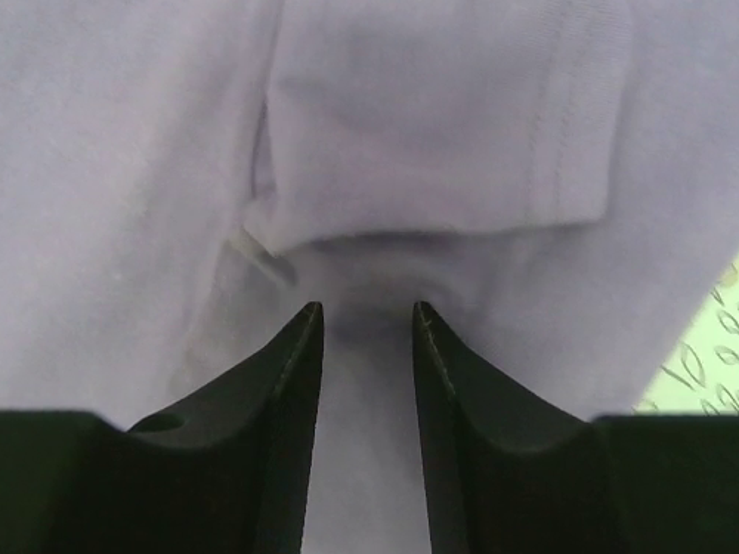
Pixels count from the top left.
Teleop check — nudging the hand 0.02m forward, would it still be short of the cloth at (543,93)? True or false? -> true
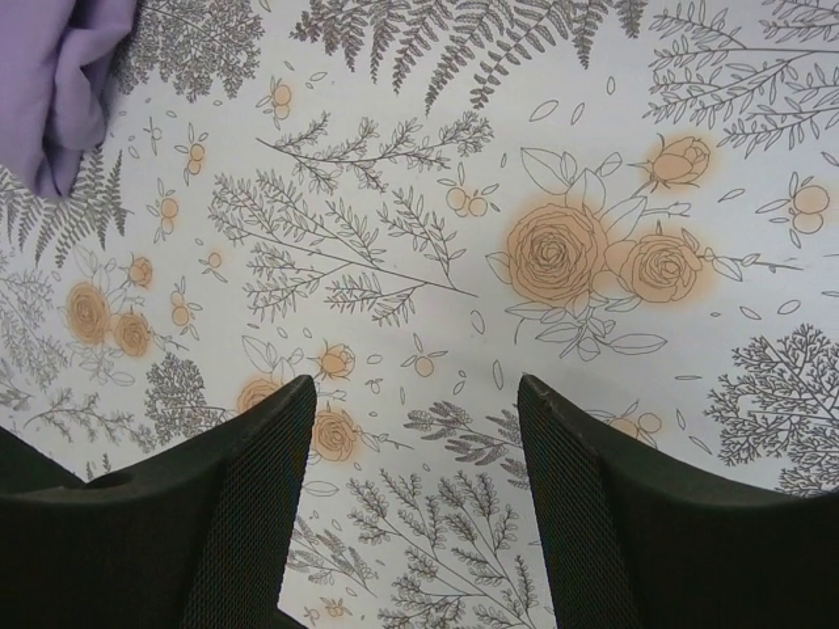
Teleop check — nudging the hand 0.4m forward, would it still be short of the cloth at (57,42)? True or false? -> false
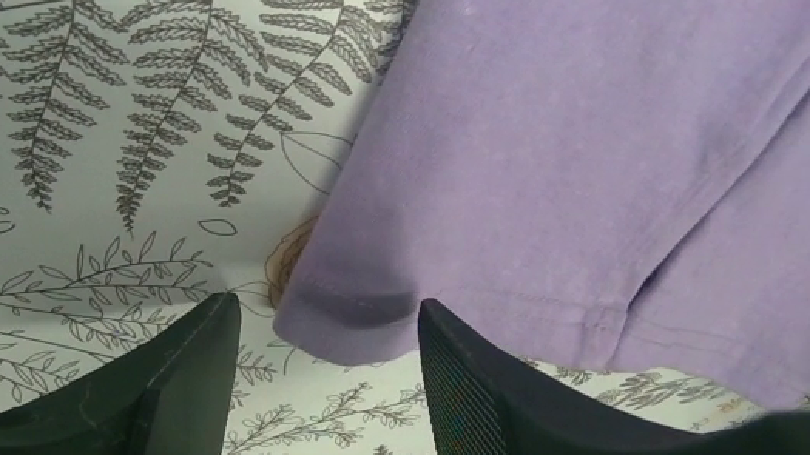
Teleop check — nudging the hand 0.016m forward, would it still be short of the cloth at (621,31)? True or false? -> true
